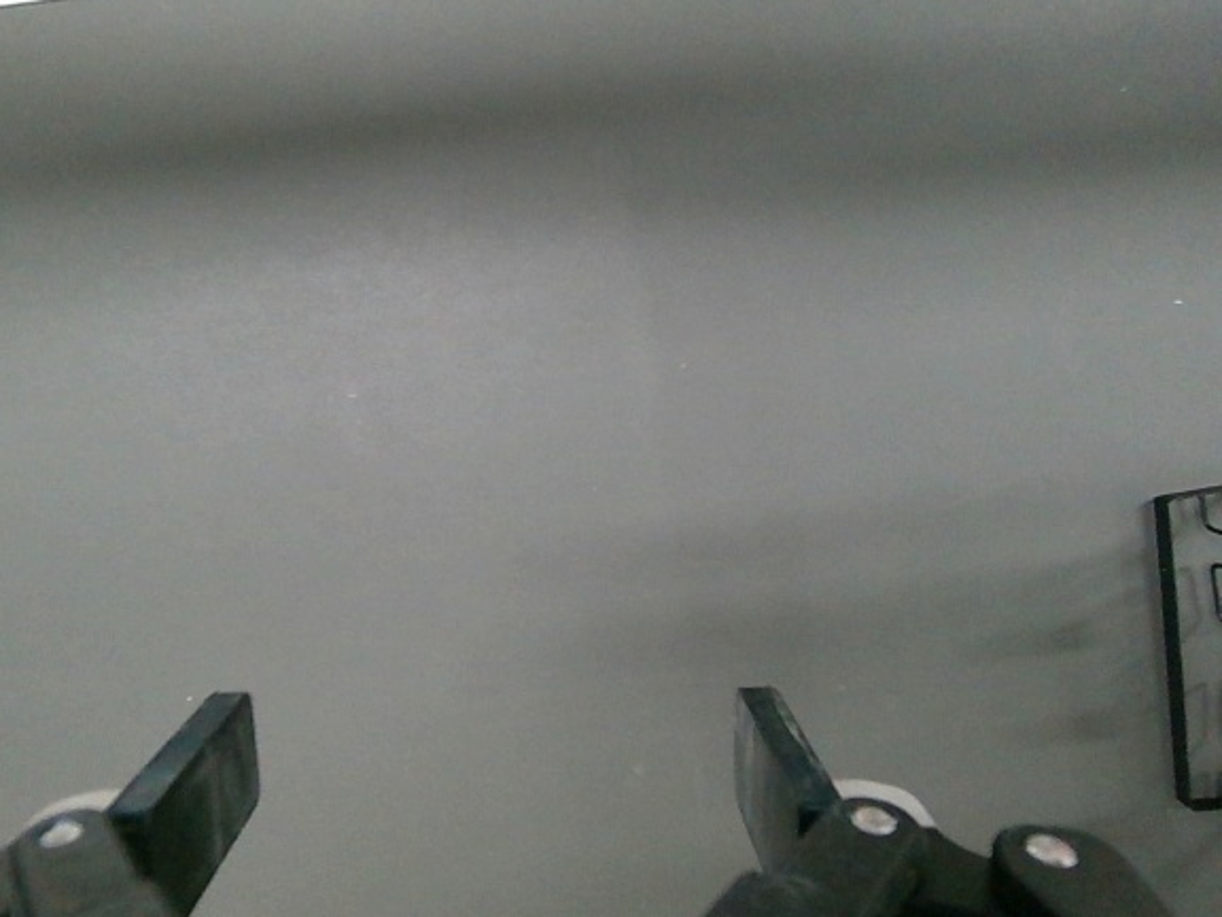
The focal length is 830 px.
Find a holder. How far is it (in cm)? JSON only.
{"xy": [1191, 648], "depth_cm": 57.8}
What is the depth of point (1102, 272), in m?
0.565
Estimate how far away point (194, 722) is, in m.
0.138
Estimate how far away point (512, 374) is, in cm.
57.6
